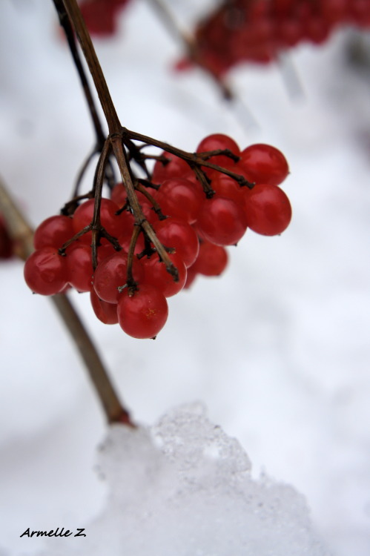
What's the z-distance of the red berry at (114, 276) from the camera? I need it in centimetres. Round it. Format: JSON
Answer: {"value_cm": 12}
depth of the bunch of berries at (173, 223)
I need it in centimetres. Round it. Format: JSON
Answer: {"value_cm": 12}
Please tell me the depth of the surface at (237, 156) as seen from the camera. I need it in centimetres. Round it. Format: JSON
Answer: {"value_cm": 14}
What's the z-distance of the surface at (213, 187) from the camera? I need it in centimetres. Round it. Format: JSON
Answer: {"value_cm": 13}
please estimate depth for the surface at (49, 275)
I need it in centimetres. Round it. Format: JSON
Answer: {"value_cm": 13}
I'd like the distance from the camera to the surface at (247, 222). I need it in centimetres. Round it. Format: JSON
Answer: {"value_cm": 13}
